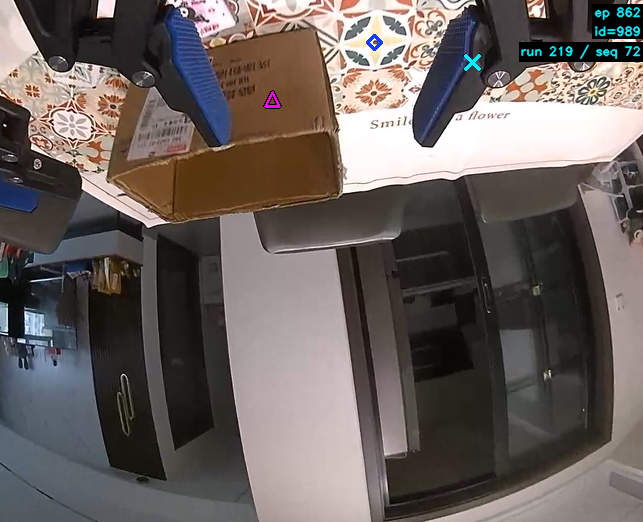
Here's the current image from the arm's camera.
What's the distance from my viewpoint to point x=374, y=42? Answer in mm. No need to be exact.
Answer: 308
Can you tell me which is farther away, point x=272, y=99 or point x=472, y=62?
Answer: point x=272, y=99
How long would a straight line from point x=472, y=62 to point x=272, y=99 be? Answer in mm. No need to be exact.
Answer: 222
